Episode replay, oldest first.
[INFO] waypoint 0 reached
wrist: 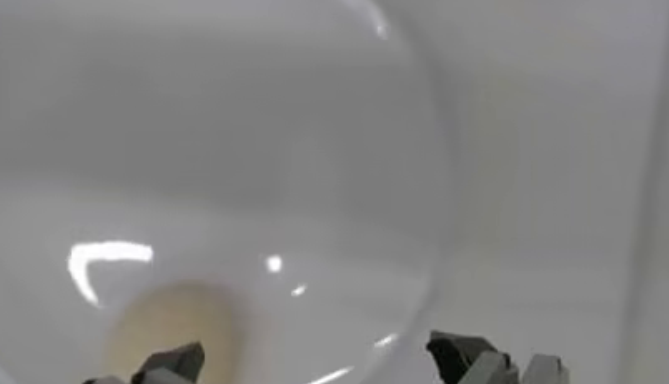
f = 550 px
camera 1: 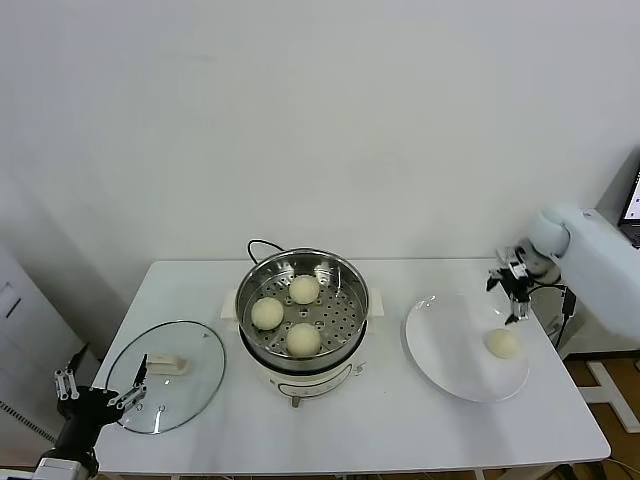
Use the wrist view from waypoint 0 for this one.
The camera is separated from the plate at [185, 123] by 34.3 centimetres.
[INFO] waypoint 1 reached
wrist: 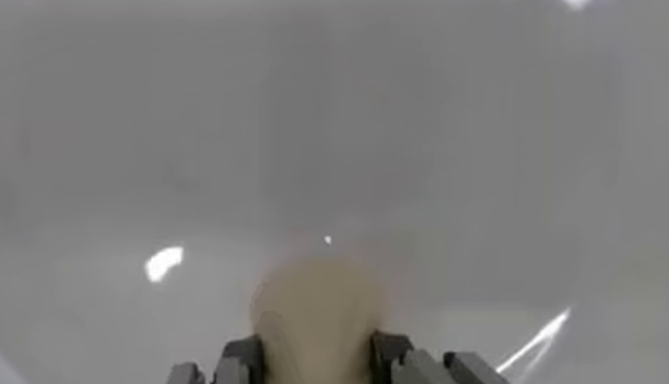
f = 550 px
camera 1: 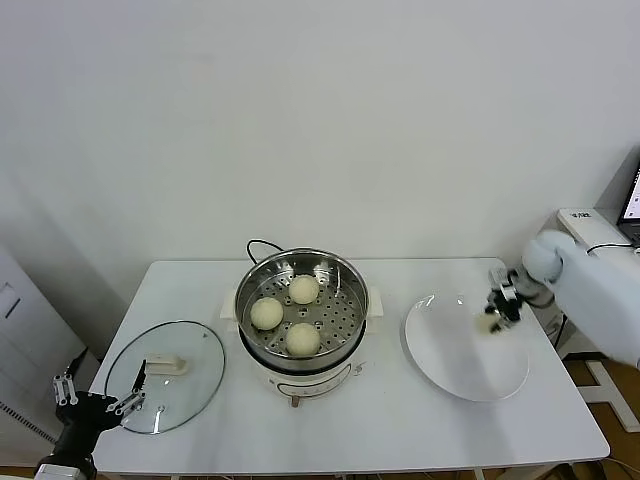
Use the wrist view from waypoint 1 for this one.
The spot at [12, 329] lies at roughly 23.4 centimetres from the camera.
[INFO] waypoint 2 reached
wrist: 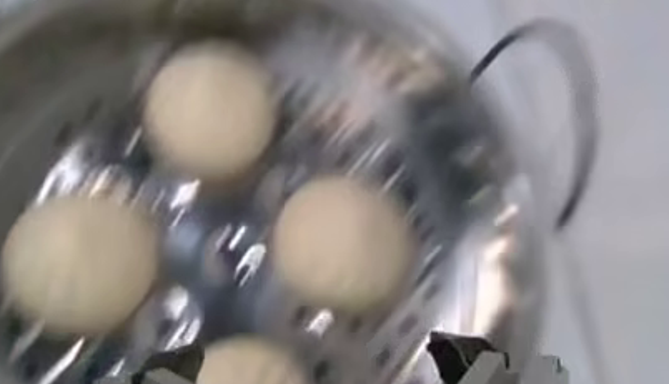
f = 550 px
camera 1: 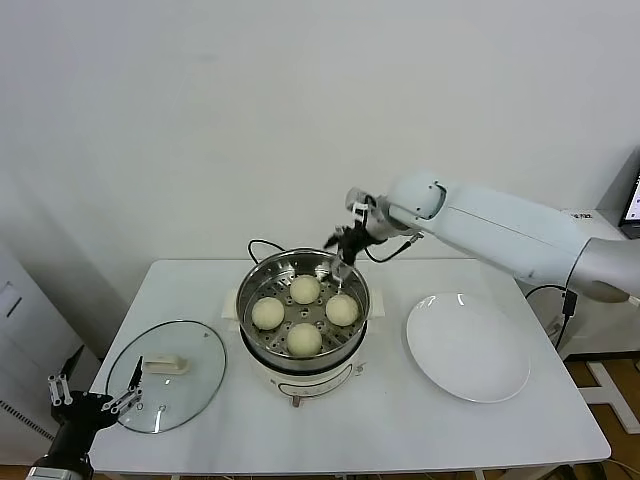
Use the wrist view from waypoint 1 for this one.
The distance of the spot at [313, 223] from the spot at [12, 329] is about 14.7 centimetres.
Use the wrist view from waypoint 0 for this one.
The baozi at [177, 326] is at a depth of 34.7 centimetres.
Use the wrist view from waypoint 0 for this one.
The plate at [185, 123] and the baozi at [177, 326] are 13.1 centimetres apart.
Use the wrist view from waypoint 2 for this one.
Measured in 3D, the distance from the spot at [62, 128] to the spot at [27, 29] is 6.7 centimetres.
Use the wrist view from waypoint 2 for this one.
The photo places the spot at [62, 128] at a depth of 32.1 centimetres.
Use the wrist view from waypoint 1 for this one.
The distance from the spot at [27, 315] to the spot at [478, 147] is 22.8 centimetres.
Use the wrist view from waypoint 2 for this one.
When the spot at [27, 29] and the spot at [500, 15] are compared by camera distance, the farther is the spot at [500, 15].
